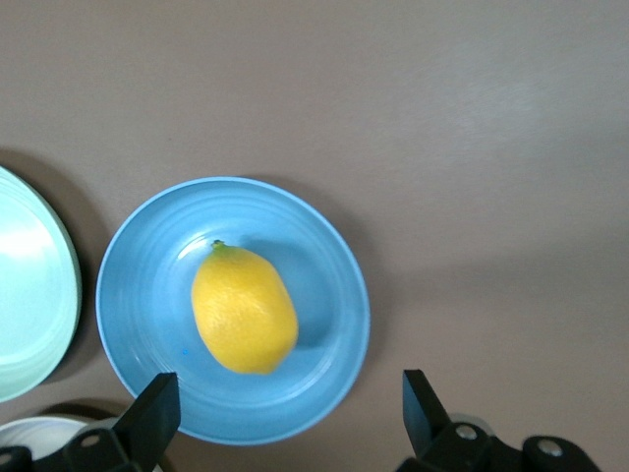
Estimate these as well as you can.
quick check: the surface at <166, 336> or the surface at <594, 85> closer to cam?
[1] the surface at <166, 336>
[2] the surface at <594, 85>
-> 2
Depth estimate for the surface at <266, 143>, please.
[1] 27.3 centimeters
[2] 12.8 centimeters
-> 1
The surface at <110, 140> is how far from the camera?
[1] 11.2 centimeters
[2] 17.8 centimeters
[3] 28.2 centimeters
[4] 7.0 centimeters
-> 3
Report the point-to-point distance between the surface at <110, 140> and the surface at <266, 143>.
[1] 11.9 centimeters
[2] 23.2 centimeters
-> 1
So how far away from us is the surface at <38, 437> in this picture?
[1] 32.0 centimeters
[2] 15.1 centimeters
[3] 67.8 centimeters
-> 1
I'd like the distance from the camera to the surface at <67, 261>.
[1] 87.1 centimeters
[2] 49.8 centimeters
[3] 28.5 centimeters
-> 3
